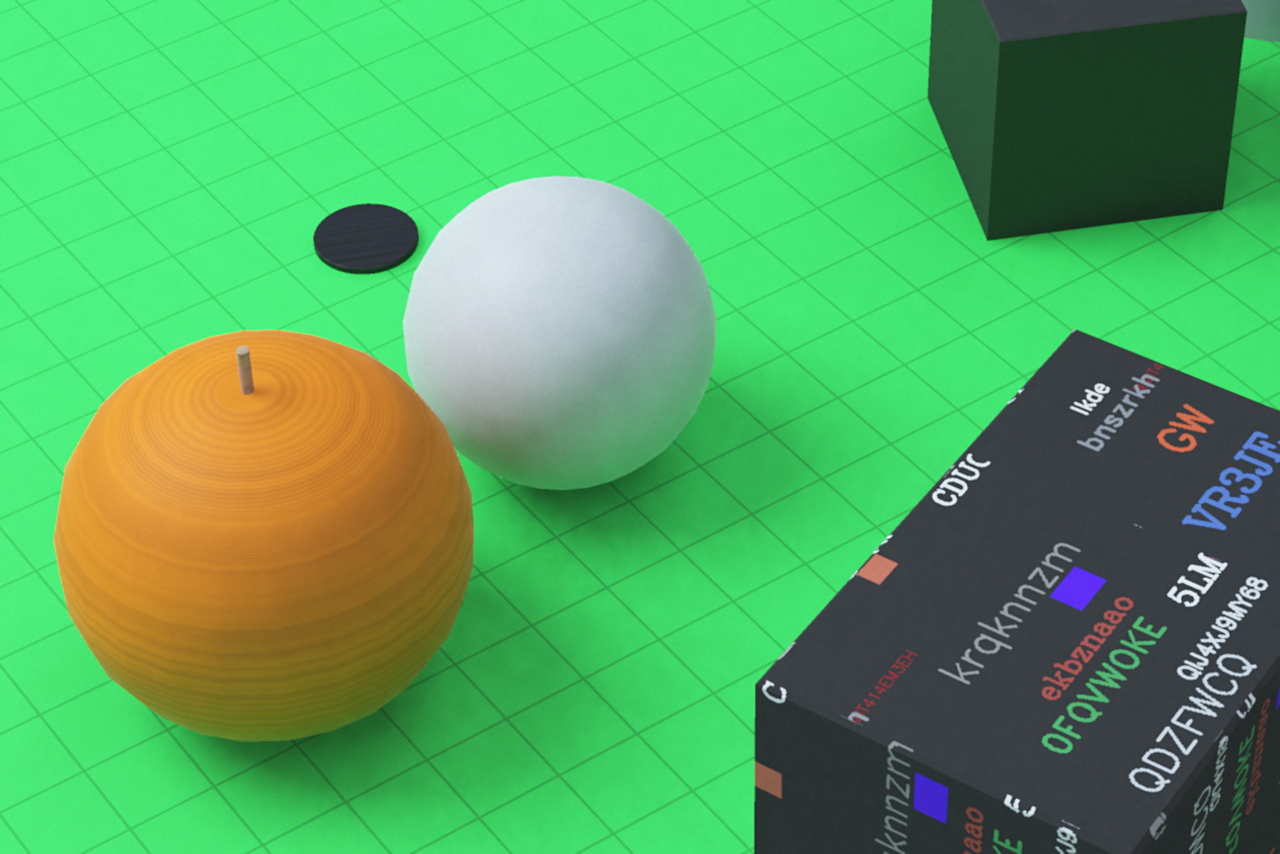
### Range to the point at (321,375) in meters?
0.650 m

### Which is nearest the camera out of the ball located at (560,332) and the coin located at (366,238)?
the ball

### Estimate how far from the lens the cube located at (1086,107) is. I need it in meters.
0.773 m

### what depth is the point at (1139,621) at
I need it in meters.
0.466 m

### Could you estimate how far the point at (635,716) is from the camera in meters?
0.683 m

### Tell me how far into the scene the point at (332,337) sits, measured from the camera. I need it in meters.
0.773 m

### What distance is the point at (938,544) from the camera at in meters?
0.478 m

